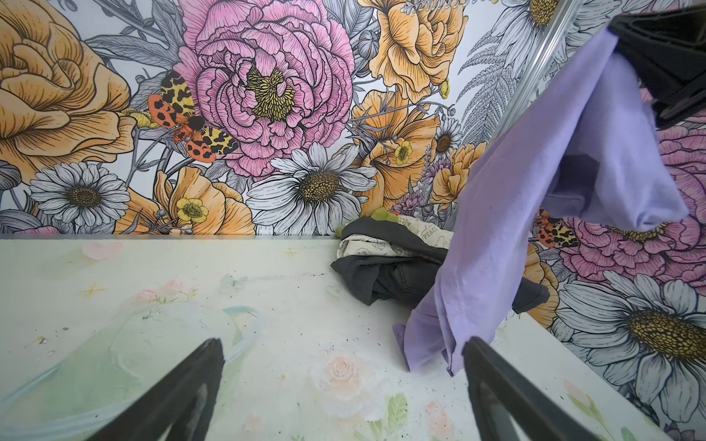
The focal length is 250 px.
### By how much should the gripper move forward to bring its tips level with the dark grey garment @ (x=383, y=278)?
About 13.7 inches.

### By how much should the gripper move forward to bring its tips level with the lavender cloth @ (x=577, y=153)?
About 7.3 inches.

### In the wrist image, what vertical offset does the lavender cloth have from the end effector's pointing axis?
1.0 inches up.

